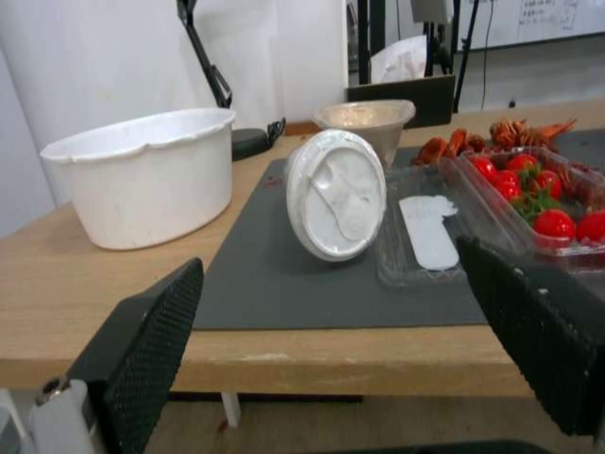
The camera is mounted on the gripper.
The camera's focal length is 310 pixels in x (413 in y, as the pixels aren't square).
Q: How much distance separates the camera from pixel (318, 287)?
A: 25.6 cm
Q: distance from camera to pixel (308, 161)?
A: 24.7 cm
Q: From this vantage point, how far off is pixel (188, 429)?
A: 107.0 cm
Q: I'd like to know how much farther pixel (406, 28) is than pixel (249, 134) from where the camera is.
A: 156.8 cm
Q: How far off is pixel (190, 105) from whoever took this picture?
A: 82.0 cm
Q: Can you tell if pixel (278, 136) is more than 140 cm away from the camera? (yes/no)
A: No
